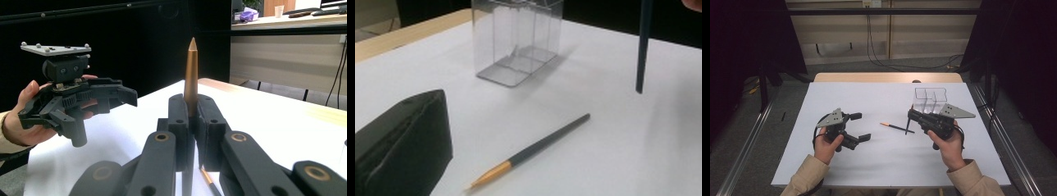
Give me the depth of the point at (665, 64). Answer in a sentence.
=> Seen from the camera, the point at (665, 64) lies at a depth of 43.9cm.
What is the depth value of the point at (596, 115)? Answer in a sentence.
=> The scene depth at the point at (596, 115) is 32.0cm.
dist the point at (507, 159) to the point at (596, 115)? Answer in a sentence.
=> The actual distance between the point at (507, 159) and the point at (596, 115) is close to 11.7cm.
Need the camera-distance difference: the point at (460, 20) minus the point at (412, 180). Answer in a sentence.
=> The additional distance from the camera to the point at (460, 20), beyond the point at (412, 180), is 53.0cm.
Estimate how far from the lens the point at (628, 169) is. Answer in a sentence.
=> The distance from the camera to the point at (628, 169) is 25.4cm.
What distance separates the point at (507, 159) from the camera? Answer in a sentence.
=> The z-distance from the camera to the point at (507, 159) is 25.2cm.
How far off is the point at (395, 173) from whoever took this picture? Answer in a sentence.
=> The range from the camera to the point at (395, 173) is 6.9cm.
